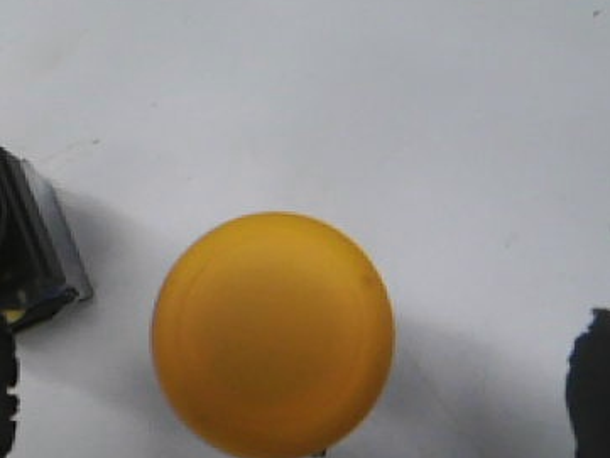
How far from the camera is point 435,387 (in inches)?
7.93

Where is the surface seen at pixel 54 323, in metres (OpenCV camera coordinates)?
(-0.061, 0.023, 0.203)

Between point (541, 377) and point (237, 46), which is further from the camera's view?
point (237, 46)

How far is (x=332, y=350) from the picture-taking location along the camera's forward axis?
127mm

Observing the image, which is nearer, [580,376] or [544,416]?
[580,376]

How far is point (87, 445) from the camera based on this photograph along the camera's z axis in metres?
0.197

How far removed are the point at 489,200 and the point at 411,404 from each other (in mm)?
56

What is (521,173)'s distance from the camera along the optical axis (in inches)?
8.59

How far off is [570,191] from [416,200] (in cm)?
4.0

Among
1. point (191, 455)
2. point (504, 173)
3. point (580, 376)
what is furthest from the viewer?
point (504, 173)

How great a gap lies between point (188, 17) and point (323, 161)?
55 millimetres

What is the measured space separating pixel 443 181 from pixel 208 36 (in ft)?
0.244

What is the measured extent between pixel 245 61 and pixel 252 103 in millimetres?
13

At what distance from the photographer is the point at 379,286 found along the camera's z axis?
131mm

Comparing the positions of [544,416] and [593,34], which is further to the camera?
[593,34]

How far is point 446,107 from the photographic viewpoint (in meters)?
0.223

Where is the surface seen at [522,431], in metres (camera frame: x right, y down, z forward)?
(0.051, 0.047, 0.199)

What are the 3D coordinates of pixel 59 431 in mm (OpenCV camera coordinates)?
(-57, 47, 198)

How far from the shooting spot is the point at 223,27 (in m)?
0.224

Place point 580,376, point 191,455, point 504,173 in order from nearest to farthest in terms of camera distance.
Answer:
1. point 580,376
2. point 191,455
3. point 504,173

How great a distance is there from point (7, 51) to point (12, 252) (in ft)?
0.261

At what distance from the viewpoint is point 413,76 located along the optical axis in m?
0.225

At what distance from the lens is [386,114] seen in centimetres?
22.2
